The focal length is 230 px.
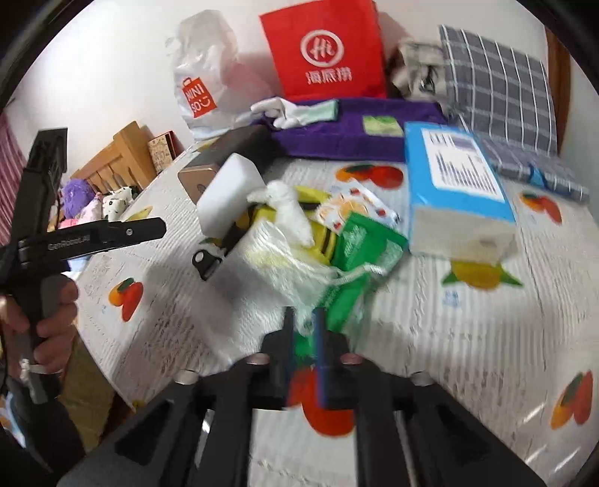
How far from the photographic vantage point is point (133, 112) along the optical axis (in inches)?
25.70

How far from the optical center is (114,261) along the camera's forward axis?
0.276m

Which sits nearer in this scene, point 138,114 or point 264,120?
point 264,120

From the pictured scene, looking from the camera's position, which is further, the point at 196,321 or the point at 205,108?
the point at 205,108

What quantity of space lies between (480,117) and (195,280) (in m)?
0.497

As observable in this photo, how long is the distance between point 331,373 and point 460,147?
0.763 feet

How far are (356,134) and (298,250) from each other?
19.7 cm

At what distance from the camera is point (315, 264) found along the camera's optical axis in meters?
0.159

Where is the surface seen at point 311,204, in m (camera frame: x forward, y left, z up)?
(0.215, -0.006, 0.048)

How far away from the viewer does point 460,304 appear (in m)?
0.143

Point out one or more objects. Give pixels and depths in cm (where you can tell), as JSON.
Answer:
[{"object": "blue tissue box", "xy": [453, 187], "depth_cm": 14.1}, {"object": "white mesh bag", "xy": [285, 259]}, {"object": "green packet", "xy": [359, 247], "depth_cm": 17.3}]

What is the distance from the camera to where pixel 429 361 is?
0.413 ft

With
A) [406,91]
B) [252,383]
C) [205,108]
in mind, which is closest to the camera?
[252,383]

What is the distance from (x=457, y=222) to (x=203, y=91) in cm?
52.5

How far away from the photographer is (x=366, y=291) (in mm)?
169

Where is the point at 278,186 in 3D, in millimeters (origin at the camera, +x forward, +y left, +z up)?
(204, 24, 62)

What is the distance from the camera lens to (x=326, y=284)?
156 millimetres

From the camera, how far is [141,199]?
1.278 ft
